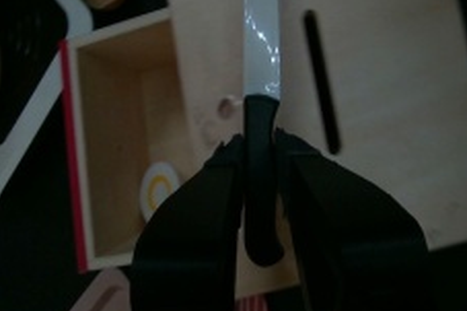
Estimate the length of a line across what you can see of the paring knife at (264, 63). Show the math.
True span ≈ 1.3 cm
Endpoints: (246, 64), (279, 63)
Apparent span = √((279 − 246)² + (64 − 63)²) = 33 px
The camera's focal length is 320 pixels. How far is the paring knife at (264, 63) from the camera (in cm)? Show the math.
Depth = focal length × true span / apparent span = 320 × 1.3 / 33 = 12.6 cm
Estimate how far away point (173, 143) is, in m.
0.29
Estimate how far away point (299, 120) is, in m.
0.17
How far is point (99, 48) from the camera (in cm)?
22.1
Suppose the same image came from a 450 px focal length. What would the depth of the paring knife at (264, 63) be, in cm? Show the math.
Depth = focal length × true span / apparent span = 450 × 1.3 / 33 = 17.7 cm
